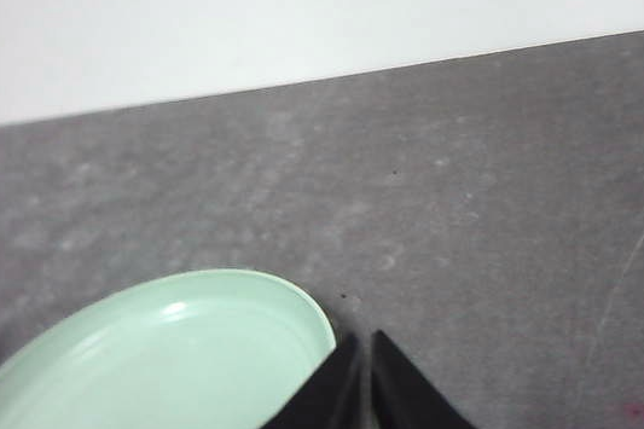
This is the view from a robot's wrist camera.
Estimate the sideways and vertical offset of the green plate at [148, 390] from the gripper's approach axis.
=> 11.8 centimetres to the left, 12.3 centimetres down
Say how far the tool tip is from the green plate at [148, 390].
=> 22.1 centimetres
